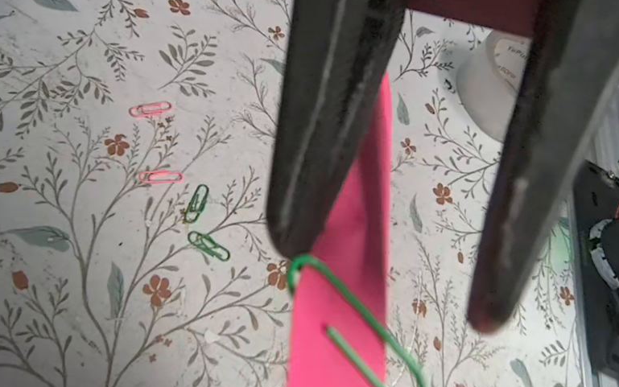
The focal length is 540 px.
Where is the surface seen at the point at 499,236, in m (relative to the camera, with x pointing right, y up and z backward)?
(0.028, -0.006, -0.081)

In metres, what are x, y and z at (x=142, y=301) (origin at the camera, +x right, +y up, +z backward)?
(-0.092, -0.055, -0.308)

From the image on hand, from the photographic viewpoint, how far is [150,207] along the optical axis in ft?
1.09

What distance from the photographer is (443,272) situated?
0.41 meters

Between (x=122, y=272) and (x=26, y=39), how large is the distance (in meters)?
0.16

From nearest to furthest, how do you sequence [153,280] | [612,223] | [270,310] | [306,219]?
[306,219]
[153,280]
[270,310]
[612,223]

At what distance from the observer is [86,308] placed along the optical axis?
295mm

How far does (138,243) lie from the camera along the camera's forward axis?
321 millimetres

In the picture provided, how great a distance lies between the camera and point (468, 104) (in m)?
0.50

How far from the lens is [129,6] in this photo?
0.39m

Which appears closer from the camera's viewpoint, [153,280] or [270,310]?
[153,280]

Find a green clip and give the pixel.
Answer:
(371,319)

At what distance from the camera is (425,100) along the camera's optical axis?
1.586 ft

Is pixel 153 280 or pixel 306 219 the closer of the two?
pixel 306 219

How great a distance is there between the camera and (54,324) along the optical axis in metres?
0.28

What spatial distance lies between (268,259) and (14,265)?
141mm

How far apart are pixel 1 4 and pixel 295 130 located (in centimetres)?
34.6
